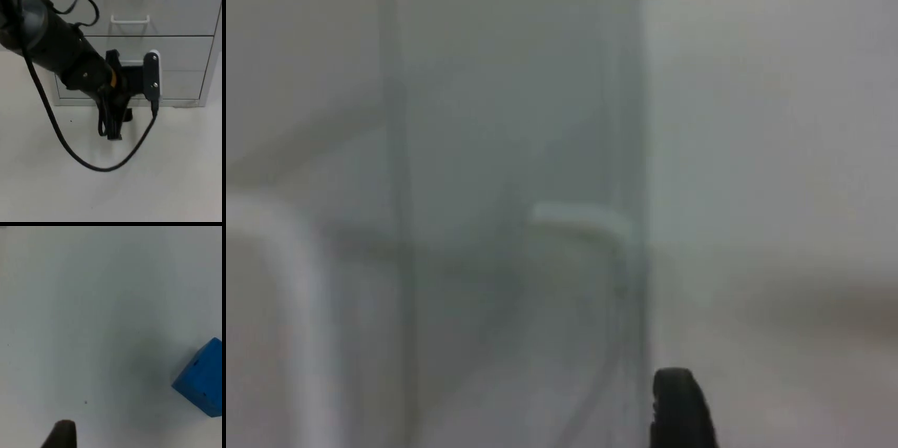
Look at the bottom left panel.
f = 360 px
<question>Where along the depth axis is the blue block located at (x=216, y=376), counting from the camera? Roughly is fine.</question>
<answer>approximately 0.31 m</answer>
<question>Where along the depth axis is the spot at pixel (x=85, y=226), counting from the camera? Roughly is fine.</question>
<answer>approximately 0.41 m</answer>
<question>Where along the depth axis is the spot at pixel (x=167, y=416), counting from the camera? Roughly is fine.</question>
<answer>approximately 0.35 m</answer>
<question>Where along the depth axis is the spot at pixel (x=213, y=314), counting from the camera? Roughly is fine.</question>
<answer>approximately 0.38 m</answer>
